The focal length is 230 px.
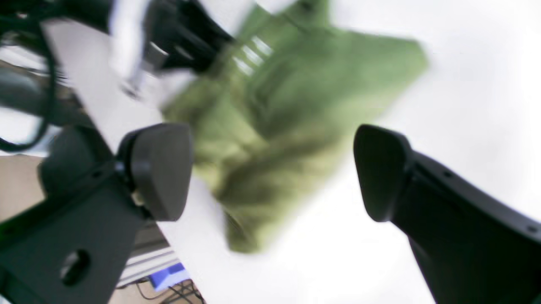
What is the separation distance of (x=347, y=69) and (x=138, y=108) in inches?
10.75

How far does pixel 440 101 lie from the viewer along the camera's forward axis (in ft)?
0.668

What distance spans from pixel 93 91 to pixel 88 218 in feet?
1.290

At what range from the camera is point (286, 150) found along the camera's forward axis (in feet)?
0.795

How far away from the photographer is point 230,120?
0.268 m

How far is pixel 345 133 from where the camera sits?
0.741 ft

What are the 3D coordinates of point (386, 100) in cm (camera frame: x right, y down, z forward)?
(10.9, -4.9, 21.8)

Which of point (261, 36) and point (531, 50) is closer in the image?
point (531, 50)

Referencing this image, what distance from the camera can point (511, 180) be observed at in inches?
7.13

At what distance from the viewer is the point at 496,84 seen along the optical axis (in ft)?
0.627

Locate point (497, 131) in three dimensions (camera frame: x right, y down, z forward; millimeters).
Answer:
(185, -17, 187)

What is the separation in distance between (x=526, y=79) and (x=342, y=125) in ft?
0.490

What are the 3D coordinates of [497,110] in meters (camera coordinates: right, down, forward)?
(0.186, -0.034, 0.188)

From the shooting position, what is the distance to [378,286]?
202mm

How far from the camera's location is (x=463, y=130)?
19.6cm

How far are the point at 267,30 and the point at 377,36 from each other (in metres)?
0.119

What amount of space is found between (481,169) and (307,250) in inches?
6.45

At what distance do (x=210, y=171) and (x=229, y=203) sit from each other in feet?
0.152

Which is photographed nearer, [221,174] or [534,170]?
[534,170]

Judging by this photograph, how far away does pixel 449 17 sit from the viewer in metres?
0.209
